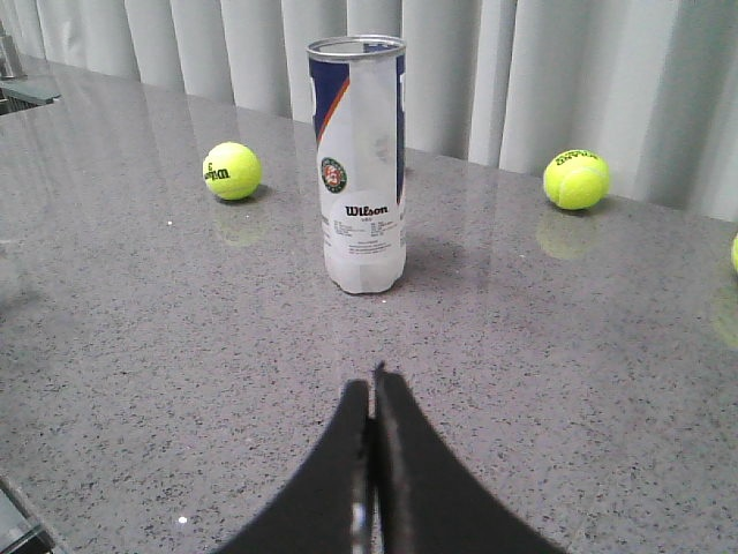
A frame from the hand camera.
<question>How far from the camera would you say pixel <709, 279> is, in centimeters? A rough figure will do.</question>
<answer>About 52 cm</answer>
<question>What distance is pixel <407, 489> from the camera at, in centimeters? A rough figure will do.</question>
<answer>About 7 cm</answer>
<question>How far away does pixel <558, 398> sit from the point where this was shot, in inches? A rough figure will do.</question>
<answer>About 16 in</answer>
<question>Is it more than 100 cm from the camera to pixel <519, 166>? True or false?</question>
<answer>False</answer>
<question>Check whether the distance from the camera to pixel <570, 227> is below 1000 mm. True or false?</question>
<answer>True</answer>
